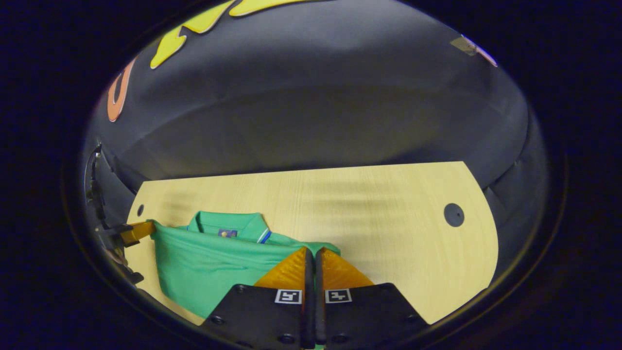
depth of the spot at pixel column 350, row 230 (inches): 8.8
the spot at pixel column 232, row 213 camera range (inches): 10.1
camera proximity the spot at pixel column 208, row 117 vs the spot at pixel column 256, row 186: spot at pixel column 208, row 117
estimated depth of the spot at pixel column 209, row 166 (inches): 12.3
the spot at pixel column 410, row 145 / the spot at pixel column 256, row 186 distance (inches): 12.8
depth at the spot at pixel column 222, row 253 (inches): 7.5
the spot at pixel column 410, row 145 depth from viewpoint (inches): 10.3
dist the spot at pixel column 208, row 117 to the spot at pixel column 209, row 166 (inches): 6.0
